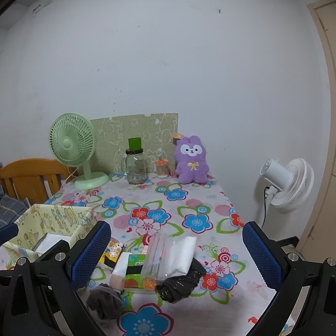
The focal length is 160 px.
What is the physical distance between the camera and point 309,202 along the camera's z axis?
840 millimetres

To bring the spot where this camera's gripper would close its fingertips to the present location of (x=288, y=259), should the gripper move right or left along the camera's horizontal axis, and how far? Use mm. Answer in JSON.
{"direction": "right", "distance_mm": 55}

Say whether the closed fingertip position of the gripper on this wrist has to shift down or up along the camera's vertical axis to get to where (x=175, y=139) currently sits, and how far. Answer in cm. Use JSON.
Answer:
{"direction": "up", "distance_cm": 17.6}

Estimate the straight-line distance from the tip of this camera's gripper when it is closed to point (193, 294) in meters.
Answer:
0.184

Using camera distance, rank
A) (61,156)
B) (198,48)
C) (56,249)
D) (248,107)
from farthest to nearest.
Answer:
(248,107) → (198,48) → (61,156) → (56,249)

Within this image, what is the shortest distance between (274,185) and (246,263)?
528 millimetres

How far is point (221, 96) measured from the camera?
669 millimetres

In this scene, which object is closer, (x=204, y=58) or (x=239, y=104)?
(x=204, y=58)

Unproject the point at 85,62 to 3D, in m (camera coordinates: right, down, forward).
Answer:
(-0.428, -0.547, 0.608)

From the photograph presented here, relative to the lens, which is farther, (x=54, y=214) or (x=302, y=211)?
(x=302, y=211)

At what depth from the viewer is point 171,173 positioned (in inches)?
29.99

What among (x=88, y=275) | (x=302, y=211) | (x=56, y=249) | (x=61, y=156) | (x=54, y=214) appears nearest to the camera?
(x=88, y=275)

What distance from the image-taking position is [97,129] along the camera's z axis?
0.723 meters

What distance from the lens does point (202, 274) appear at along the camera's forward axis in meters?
0.222

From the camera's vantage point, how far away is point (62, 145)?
1.655ft

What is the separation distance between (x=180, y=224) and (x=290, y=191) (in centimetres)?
53.5

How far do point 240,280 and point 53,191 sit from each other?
3.352 feet

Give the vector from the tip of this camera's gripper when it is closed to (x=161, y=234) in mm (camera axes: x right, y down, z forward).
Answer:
(-21, 77, 147)

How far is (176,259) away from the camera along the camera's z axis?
211 millimetres

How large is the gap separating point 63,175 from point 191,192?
73.5cm

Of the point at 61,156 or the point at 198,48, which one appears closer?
the point at 61,156

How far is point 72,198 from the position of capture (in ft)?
1.762

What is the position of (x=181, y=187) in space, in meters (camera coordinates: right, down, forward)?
(0.051, 0.075, 0.608)

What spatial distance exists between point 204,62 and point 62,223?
0.820m

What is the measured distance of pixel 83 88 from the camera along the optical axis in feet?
2.140

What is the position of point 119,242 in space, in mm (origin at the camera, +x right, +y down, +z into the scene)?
(-107, 156, 303)

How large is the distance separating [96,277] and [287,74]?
1162mm
